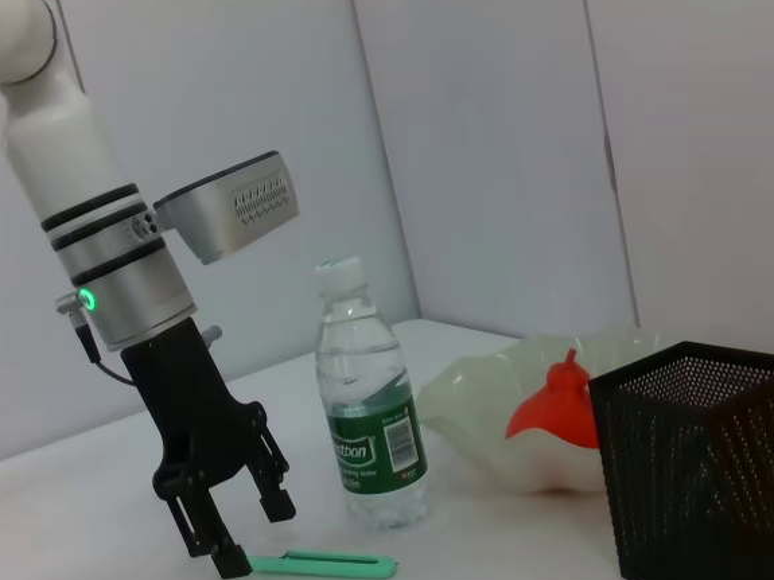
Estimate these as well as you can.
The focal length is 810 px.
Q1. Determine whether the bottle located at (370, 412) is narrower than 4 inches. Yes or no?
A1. Yes.

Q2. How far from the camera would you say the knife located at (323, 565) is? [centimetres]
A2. Its depth is about 49.8 centimetres.

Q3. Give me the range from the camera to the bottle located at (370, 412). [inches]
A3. Depth: 20.3 inches.

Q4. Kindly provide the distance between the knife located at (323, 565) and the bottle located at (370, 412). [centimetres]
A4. 9.6 centimetres

